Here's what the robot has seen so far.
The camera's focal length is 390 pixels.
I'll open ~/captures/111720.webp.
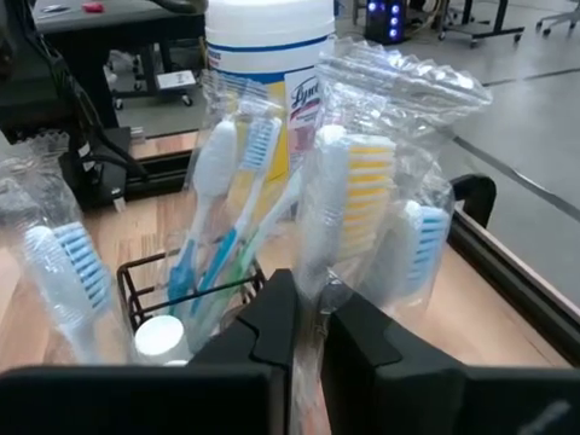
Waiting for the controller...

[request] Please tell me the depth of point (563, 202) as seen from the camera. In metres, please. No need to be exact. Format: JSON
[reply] {"result_m": 1.97}
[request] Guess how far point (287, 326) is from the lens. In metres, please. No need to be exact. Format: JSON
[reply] {"result_m": 0.07}
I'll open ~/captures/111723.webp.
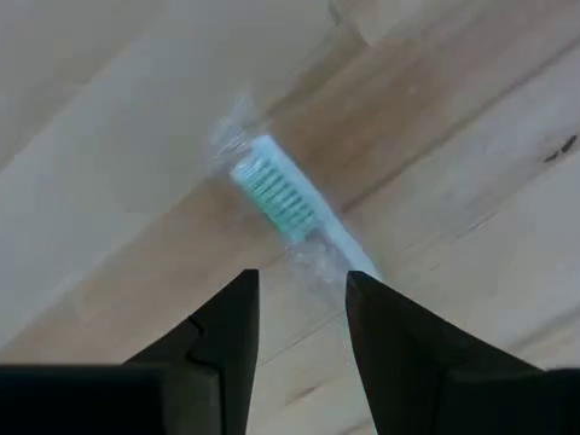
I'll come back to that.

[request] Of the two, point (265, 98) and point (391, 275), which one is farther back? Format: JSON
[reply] {"result": "point (391, 275)"}
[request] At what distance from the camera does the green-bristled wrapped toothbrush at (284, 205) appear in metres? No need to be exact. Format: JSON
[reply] {"result_m": 0.12}
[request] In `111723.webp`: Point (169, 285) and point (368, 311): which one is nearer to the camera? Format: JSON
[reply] {"result": "point (368, 311)"}
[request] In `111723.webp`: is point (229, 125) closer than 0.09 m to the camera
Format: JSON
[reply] {"result": false}
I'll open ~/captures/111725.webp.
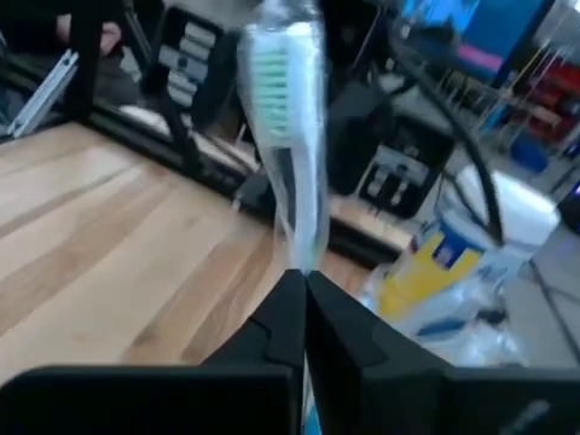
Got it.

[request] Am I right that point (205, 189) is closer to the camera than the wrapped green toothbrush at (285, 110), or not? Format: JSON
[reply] {"result": false}
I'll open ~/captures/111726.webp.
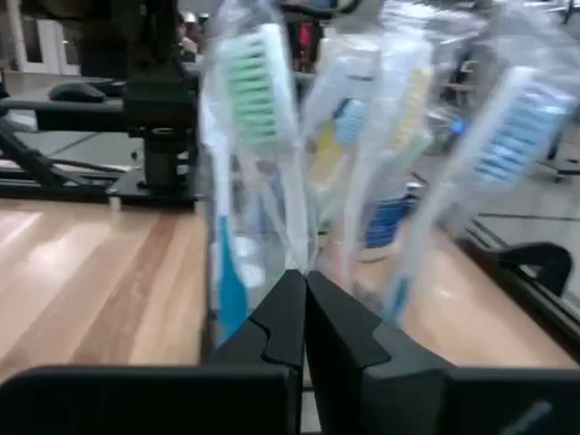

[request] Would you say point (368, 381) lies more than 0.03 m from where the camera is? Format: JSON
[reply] {"result": true}
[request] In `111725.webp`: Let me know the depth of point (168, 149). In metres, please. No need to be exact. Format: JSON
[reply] {"result_m": 0.62}
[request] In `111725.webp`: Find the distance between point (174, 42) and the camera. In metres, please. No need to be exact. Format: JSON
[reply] {"result_m": 0.23}
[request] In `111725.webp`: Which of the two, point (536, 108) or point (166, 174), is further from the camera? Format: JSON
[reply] {"result": "point (536, 108)"}
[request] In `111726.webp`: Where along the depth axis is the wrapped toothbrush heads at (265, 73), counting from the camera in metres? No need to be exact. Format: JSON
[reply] {"result_m": 0.12}
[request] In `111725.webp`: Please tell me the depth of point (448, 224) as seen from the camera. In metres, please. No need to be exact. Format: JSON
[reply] {"result_m": 0.42}
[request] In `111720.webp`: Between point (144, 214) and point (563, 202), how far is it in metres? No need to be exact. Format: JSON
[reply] {"result_m": 2.14}
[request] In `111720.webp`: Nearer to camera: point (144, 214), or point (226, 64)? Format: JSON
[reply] {"result": "point (226, 64)"}
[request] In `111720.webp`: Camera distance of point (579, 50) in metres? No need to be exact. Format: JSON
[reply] {"result_m": 4.21}
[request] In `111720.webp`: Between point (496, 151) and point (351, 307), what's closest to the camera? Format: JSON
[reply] {"result": "point (351, 307)"}
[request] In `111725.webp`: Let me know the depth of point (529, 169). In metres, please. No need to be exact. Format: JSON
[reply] {"result_m": 4.96}
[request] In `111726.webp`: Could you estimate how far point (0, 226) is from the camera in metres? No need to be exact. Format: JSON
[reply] {"result_m": 0.41}
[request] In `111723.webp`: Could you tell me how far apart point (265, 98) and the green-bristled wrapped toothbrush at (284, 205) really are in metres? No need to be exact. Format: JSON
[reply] {"result_m": 0.03}
